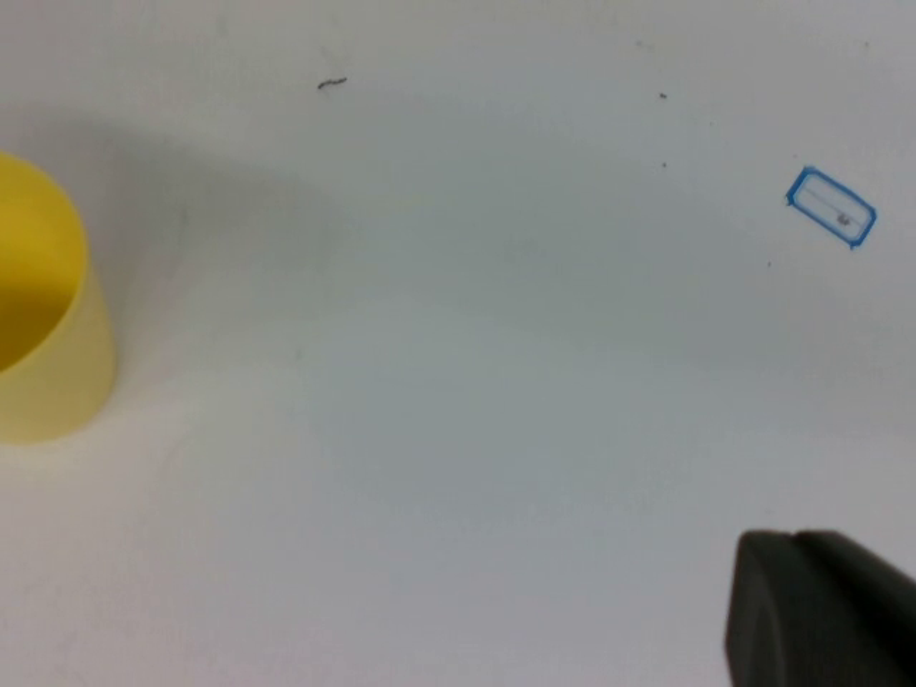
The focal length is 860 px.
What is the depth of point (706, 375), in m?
0.357
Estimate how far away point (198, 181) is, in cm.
37.2
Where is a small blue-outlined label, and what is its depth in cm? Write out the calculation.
Location: (830, 208)
Edge pixels: (796, 180), (870, 232)
Size in pixels = √((870 - 796)² + (232 - 180)²) = 90 px
True size ≈ 4.0 cm
Distance from the camera = focal length × true size / size in pixels = 860 × 4.0 / 90 = 38.2 cm
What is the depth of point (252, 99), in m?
0.387
